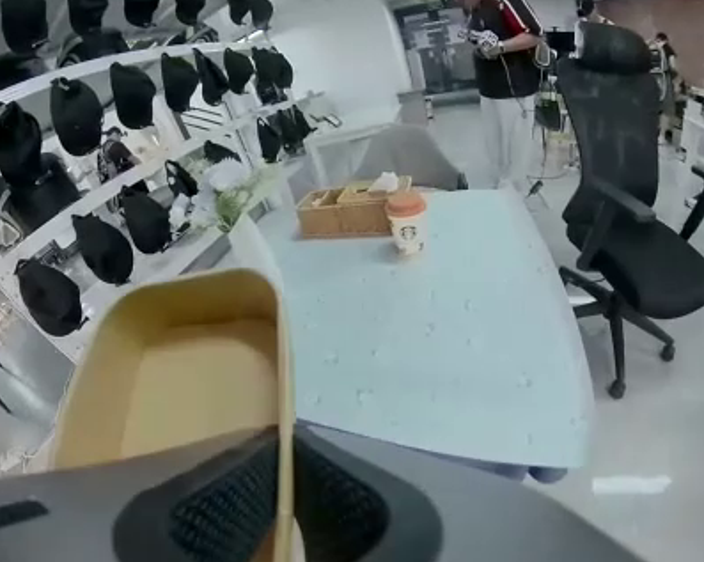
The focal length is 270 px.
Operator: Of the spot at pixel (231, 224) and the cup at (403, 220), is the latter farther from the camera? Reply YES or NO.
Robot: YES.
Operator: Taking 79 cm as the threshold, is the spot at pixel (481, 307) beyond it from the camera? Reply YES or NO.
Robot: NO.
